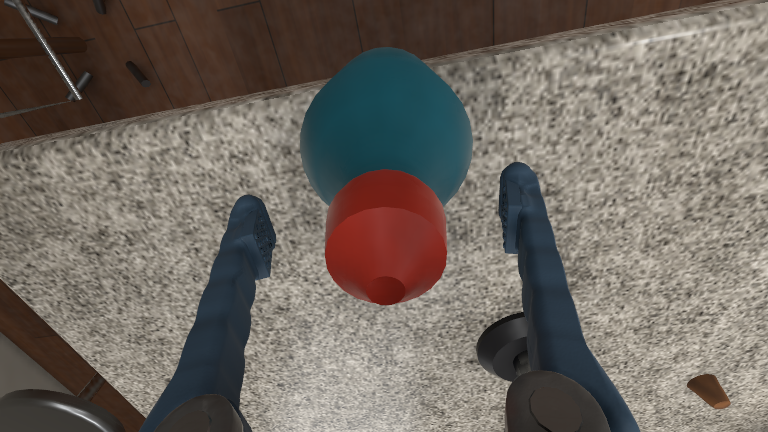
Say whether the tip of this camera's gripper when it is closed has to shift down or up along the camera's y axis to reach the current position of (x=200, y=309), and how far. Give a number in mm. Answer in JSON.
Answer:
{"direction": "down", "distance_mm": 38}

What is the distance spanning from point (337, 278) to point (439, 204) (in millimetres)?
31

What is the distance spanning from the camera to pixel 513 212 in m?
0.134

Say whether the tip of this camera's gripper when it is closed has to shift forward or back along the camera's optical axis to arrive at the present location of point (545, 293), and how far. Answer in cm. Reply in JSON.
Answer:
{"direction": "back", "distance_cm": 8.5}

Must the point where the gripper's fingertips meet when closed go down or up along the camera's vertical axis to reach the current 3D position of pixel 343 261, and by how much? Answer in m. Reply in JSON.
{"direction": "down", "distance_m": 0.016}

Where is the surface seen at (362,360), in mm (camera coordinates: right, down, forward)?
(-23, 157, 346)

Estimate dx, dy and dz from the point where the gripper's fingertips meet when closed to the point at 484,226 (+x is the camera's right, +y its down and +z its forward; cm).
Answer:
(8.2, 1.5, 8.1)

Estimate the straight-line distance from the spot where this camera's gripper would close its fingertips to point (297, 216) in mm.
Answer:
103

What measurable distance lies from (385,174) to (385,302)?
0.030 meters

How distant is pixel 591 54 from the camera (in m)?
0.194

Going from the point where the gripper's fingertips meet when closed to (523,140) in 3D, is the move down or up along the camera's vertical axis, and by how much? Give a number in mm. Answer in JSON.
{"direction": "up", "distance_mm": 46}

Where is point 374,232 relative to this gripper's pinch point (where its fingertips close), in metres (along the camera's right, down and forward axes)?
(-0.001, 0.010, -0.111)

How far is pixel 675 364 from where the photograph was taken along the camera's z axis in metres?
0.346

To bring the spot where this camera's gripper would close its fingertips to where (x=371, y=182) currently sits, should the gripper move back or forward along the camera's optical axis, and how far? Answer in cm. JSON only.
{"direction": "back", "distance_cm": 10.2}

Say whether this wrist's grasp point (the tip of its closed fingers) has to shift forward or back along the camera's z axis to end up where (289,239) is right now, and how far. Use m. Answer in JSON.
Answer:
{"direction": "forward", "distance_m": 0.088}

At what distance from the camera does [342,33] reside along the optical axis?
1.014m

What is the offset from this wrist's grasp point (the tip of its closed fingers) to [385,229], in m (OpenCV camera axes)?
(0.001, 0.009, -0.111)

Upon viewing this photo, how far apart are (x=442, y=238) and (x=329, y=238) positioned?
0.081 ft

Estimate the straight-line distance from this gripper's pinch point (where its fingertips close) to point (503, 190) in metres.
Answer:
0.064

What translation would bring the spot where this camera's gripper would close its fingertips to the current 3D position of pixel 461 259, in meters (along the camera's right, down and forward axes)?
(0.068, 0.044, 0.098)
